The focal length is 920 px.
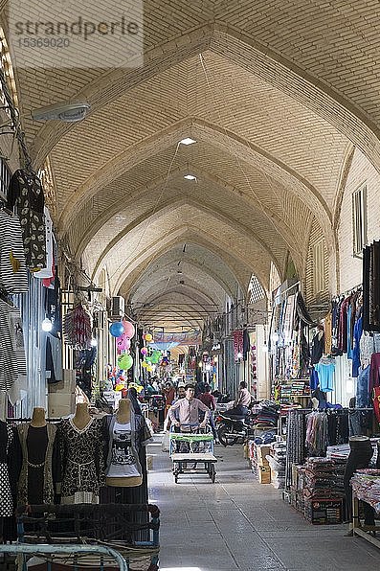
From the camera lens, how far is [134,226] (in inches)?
795

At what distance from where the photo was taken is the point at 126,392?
53.8 feet

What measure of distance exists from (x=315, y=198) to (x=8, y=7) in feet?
24.1

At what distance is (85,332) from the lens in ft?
50.7

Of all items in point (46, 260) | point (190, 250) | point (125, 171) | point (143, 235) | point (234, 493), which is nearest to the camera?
point (46, 260)

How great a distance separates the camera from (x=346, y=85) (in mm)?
10809

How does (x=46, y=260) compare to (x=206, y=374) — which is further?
(x=206, y=374)

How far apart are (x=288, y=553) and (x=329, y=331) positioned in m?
7.53

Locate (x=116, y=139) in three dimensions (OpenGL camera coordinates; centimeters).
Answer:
(-110, 218, -1374)

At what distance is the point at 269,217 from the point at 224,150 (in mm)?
2751

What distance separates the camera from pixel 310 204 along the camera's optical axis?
15224 mm

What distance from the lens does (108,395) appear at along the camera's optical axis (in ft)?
61.7

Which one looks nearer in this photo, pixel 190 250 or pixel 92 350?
pixel 92 350

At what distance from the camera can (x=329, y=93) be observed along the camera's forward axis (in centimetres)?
1083

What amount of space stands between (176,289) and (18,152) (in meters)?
29.4

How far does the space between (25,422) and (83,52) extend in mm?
4353

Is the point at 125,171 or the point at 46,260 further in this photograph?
the point at 125,171

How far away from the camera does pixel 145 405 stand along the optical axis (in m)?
21.4

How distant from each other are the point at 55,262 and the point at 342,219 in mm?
4824

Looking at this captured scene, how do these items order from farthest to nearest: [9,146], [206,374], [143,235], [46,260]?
[206,374], [143,235], [9,146], [46,260]

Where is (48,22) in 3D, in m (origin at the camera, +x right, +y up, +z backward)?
(-1.42, 2.64, -9.23)

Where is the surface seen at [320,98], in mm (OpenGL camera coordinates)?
(1560, 2242, -11020)

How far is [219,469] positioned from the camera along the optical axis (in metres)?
14.3
